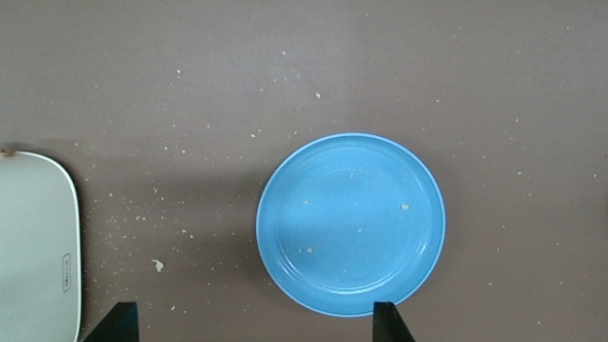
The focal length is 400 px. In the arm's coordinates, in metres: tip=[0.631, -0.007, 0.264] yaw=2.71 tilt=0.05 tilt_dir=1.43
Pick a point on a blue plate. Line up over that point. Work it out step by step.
Blue plate: pixel (351, 218)
Spot straight below the gripper: (269, 187)
Error right in the image ≈ 0.088 m
Error up in the image ≈ -0.040 m
Image right, in the arm's axes = (cos(yaw), sin(yaw)) = (cos(2.71), sin(2.71)) = (-0.908, 0.418)
Image up, in the arm's axes = (-sin(yaw), cos(yaw)) = (-0.418, -0.908)
Move = error right · image right + error up · image up = 0.088 · (-0.908, 0.418) + (-0.040) · (-0.418, -0.908) = (-0.063, 0.073) m
Target = tip + move = (0.631, -0.007) + (-0.063, 0.073) = (0.568, 0.066) m
Length of the move = √((-0.063)² + 0.073²) = 0.096 m
Lined up already (within 0.02 m)? 0.096 ≥ 0.02, so no
